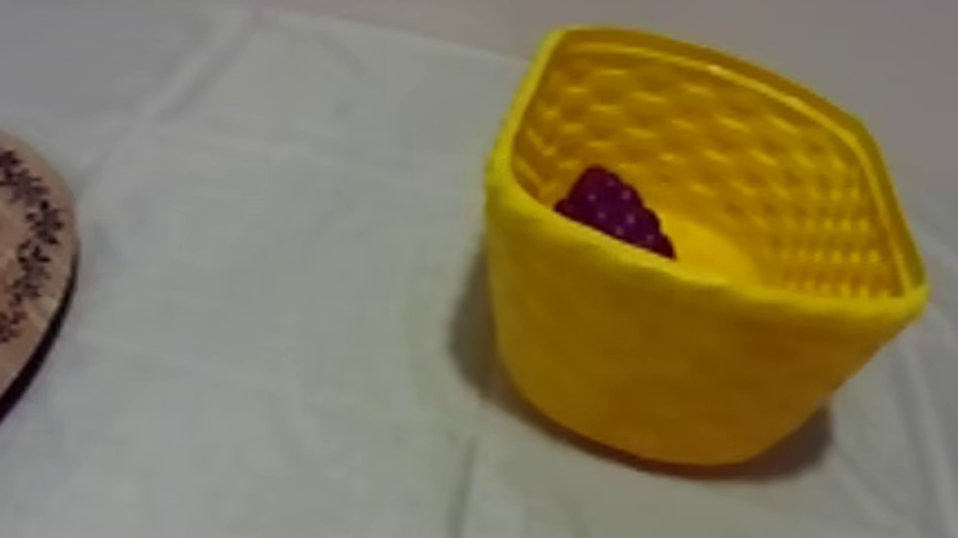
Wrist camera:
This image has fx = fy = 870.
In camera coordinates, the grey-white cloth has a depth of 29 cm.
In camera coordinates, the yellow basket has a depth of 31 cm.
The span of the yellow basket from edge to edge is 16 cm.
